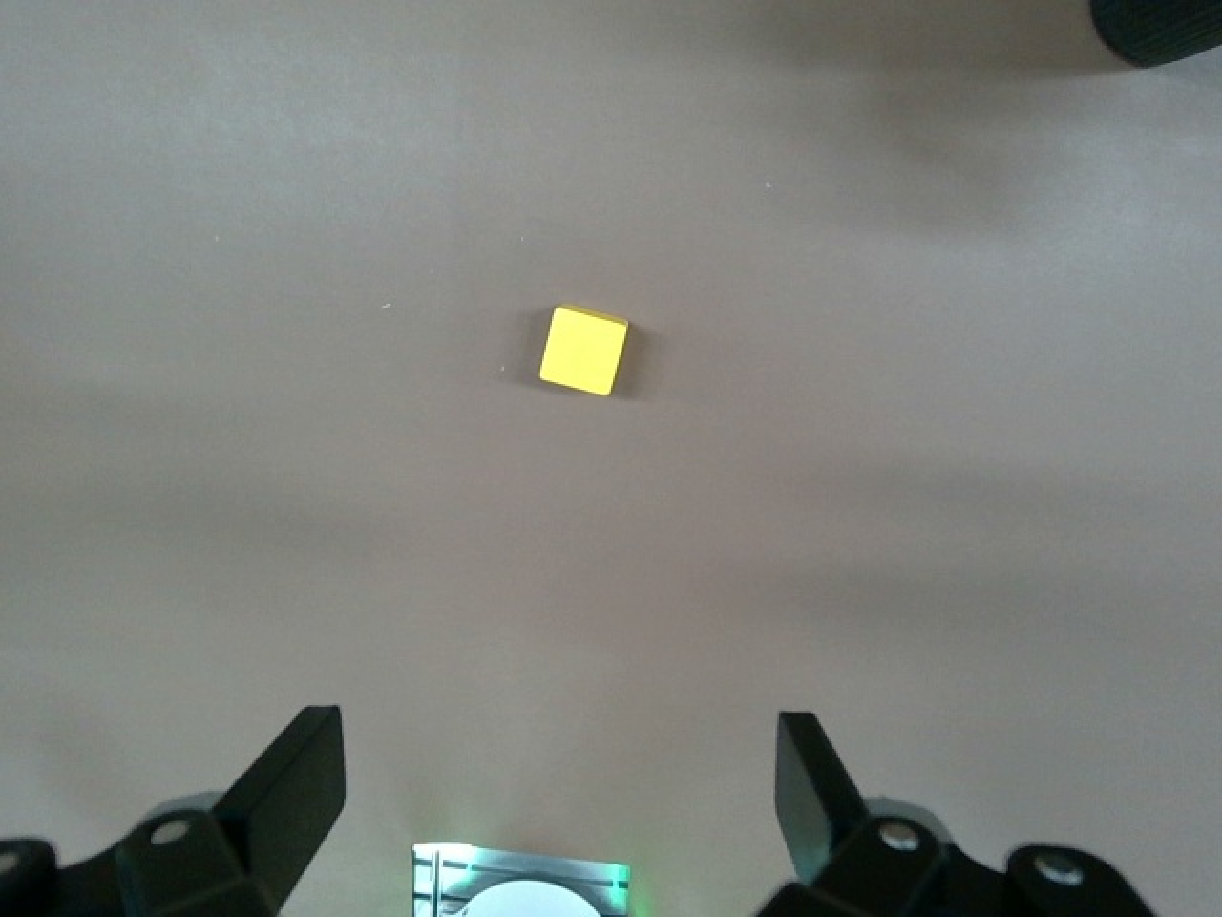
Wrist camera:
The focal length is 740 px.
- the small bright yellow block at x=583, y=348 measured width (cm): 5
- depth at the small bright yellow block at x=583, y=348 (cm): 50
